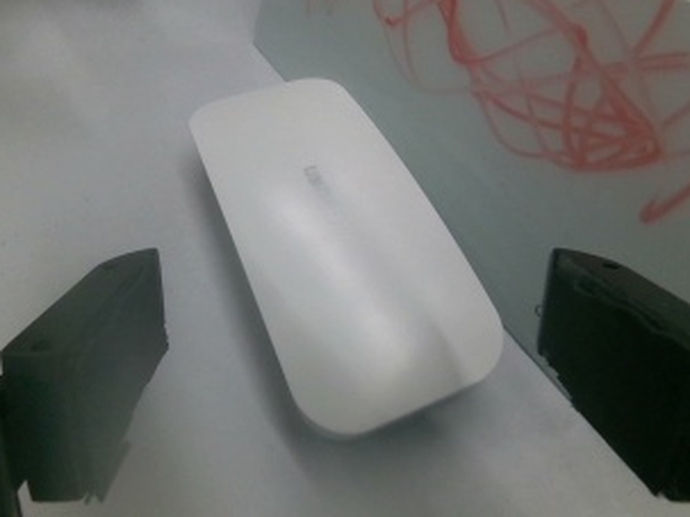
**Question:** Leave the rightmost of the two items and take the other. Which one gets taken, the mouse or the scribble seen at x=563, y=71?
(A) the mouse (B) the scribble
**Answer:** (A)

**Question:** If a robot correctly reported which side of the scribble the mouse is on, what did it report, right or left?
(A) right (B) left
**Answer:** (B)

